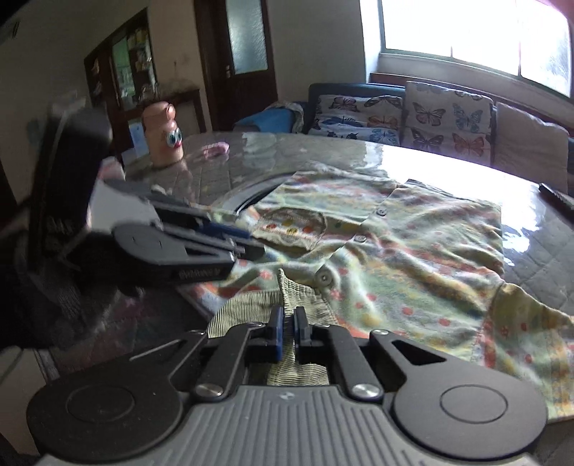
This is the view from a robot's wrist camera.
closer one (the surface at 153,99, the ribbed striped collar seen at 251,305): The ribbed striped collar seen at 251,305
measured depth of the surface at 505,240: 26.1 centimeters
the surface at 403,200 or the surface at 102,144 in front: The surface at 102,144
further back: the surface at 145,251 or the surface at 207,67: The surface at 207,67
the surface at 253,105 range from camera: 243.9 centimeters
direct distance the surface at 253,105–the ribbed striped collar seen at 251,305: 273.5 centimeters
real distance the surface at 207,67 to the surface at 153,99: 68.0 centimeters
